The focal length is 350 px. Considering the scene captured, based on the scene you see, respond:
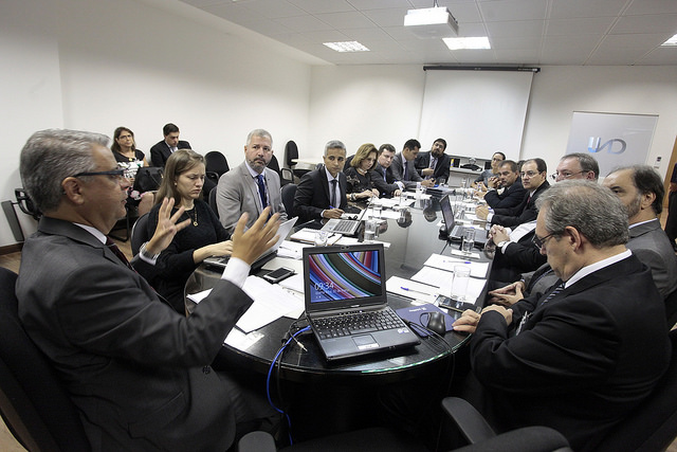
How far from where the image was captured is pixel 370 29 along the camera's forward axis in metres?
5.02

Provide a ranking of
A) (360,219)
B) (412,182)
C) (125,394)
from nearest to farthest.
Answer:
(125,394) → (360,219) → (412,182)

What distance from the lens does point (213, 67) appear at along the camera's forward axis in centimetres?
603

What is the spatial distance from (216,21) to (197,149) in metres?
1.99

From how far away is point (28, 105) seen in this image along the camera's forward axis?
3.60m

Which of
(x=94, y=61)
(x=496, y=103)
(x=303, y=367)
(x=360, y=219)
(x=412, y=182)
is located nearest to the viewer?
(x=303, y=367)

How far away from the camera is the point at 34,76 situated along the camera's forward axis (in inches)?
143

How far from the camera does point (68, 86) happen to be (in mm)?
4188

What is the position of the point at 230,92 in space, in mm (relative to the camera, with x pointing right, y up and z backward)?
(-1982, 2437, -6465)

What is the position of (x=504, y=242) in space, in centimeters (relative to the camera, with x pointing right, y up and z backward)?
(111, -11, -237)

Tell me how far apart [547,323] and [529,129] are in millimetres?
7026

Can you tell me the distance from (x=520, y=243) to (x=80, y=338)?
252 cm

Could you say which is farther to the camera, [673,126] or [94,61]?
[673,126]

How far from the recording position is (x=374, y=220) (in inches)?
107

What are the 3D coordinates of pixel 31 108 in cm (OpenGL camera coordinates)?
(-316, 121, -363)

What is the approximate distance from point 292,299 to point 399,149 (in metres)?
7.02

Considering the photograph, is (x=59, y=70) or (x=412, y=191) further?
(x=412, y=191)

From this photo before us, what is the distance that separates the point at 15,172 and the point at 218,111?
10.7 feet

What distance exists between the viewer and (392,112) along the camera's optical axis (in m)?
7.87

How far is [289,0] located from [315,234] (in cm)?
319

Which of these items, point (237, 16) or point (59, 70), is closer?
point (59, 70)

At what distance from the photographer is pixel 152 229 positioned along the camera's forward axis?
177cm

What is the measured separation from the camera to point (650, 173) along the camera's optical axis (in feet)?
5.81
